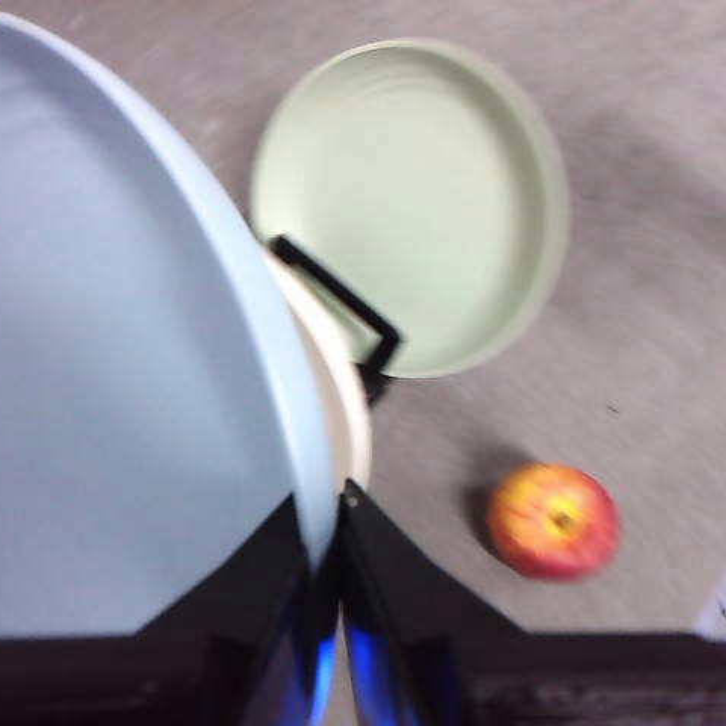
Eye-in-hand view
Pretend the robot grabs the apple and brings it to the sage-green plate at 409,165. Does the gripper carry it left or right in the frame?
left
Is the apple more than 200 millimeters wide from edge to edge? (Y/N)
N
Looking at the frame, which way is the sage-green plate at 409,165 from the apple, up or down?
up
